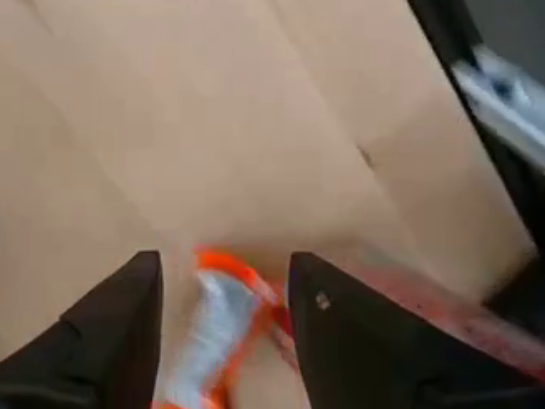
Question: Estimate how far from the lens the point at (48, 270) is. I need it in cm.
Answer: 19.5 cm or so.

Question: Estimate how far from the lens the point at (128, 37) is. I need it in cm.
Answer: 18.6 cm or so.

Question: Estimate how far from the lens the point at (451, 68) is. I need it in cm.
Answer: 24.6 cm or so.

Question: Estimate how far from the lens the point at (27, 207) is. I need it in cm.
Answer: 18.6 cm or so.

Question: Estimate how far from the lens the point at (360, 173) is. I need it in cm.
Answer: 24.1 cm or so.

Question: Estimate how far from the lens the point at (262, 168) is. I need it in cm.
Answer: 22.1 cm or so.

